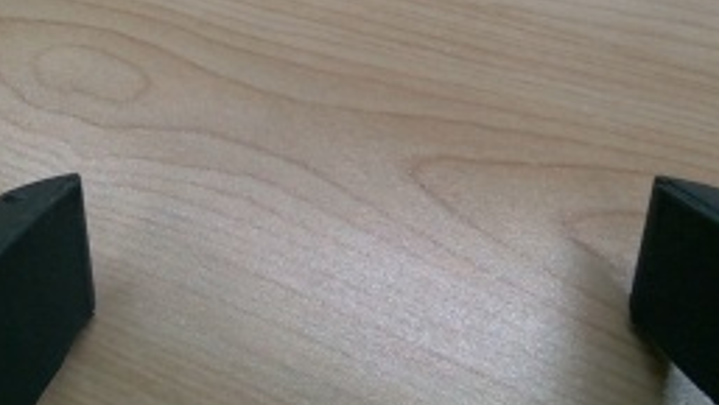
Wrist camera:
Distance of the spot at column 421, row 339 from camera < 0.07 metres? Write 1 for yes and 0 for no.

0

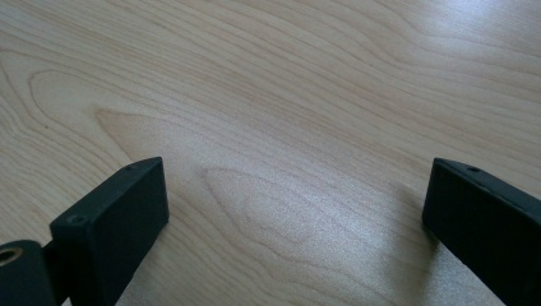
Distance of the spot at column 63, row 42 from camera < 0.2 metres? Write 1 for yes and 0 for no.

1

